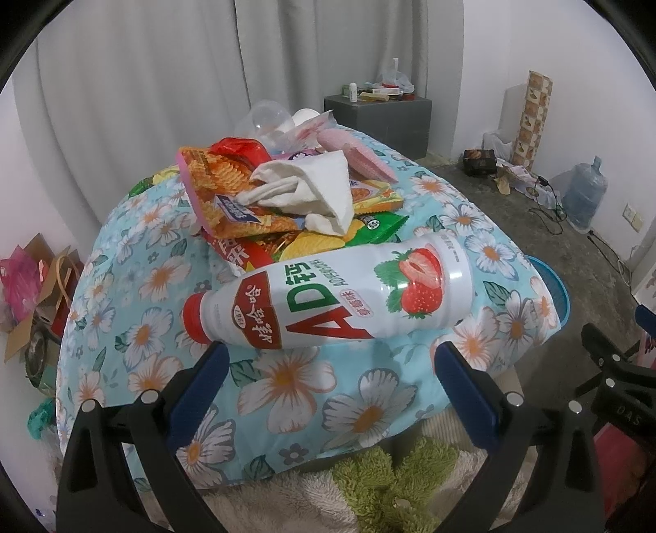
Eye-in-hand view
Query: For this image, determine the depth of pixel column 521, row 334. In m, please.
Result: about 0.162 m
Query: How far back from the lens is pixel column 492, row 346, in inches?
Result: about 6.0 in
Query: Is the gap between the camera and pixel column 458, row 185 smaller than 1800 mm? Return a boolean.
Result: true
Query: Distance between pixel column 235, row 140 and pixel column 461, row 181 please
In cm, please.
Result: about 133.0 cm
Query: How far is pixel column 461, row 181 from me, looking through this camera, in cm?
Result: about 118.9 cm
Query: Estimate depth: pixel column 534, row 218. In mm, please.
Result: about 977 mm
